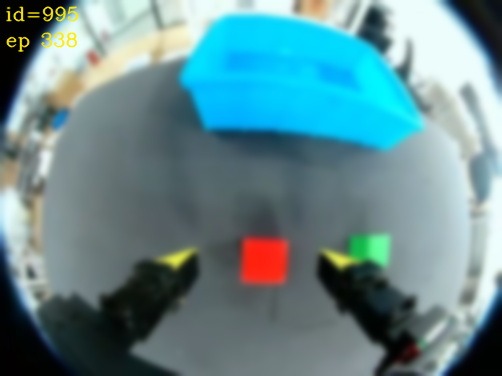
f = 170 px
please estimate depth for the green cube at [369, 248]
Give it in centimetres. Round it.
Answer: 11cm
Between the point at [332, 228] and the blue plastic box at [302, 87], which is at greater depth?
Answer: the point at [332, 228]
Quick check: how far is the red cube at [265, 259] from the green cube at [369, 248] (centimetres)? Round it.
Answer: 9cm
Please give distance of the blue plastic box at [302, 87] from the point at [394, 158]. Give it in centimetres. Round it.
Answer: 17cm
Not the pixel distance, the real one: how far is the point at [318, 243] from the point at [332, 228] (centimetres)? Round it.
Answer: 2cm
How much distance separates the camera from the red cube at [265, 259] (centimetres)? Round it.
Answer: 10cm
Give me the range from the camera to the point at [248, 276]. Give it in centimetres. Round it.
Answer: 10cm
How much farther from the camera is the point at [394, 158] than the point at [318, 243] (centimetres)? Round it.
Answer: 3cm
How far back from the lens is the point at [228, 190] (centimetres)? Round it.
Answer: 14cm
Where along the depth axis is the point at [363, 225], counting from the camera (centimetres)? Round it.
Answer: 14cm
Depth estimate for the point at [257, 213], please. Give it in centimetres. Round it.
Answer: 14cm
